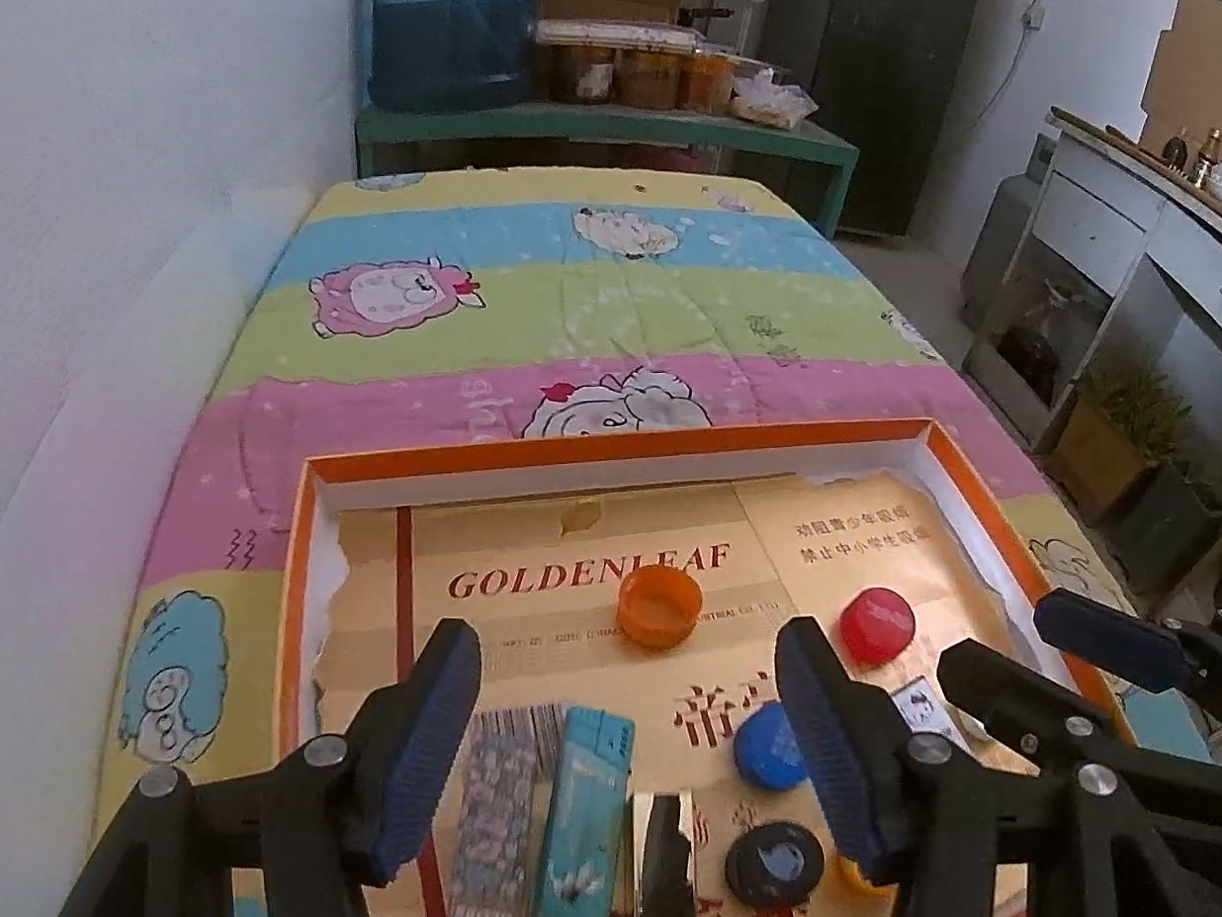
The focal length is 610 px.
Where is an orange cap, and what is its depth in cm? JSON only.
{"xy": [659, 606], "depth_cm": 21.4}
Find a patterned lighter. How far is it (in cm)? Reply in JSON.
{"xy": [496, 829], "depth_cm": 14.2}
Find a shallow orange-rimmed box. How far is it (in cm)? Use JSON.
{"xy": [612, 448], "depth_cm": 25.1}
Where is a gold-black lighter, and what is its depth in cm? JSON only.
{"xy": [667, 885], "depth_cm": 14.0}
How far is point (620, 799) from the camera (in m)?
0.160
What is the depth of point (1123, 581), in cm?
97.6
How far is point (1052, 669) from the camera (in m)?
0.210
